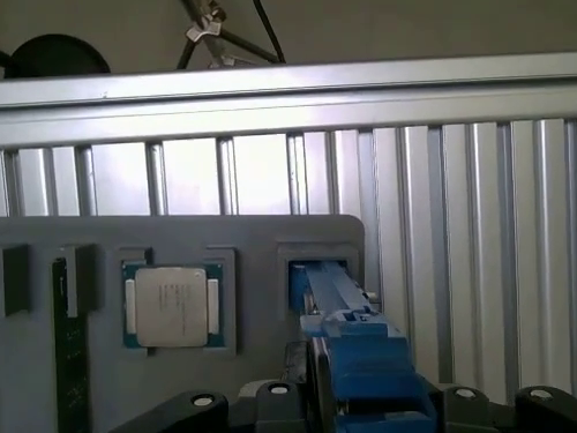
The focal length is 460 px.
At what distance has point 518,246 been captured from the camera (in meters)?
0.261

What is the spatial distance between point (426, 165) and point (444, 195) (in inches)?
0.80

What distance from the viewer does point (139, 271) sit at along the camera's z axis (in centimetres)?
23.7

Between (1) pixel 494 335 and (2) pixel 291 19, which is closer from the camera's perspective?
(1) pixel 494 335

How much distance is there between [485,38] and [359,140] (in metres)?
0.970

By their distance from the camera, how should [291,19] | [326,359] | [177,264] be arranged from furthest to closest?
[291,19]
[177,264]
[326,359]

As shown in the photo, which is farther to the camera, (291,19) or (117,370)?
(291,19)

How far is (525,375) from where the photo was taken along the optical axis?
0.261 m

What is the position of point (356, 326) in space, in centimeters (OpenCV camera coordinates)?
(2.0, 3.2, 13.1)

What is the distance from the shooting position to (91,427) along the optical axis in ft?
0.818

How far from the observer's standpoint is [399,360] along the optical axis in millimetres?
117

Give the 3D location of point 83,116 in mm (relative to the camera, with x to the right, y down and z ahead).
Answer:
(-114, -56, 257)

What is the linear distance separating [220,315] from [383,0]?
101.4 centimetres

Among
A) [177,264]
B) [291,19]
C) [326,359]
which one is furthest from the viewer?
[291,19]

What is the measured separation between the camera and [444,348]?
0.261 meters

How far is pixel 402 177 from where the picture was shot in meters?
0.260

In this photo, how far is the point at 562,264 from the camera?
26.1 cm

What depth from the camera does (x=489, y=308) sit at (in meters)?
0.261

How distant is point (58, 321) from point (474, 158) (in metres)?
0.239

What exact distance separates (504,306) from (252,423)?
0.203 m

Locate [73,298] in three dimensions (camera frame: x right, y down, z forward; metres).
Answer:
(-0.107, 0.041, 0.229)

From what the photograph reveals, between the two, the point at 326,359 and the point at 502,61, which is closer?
the point at 326,359

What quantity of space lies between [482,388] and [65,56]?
3.590 feet
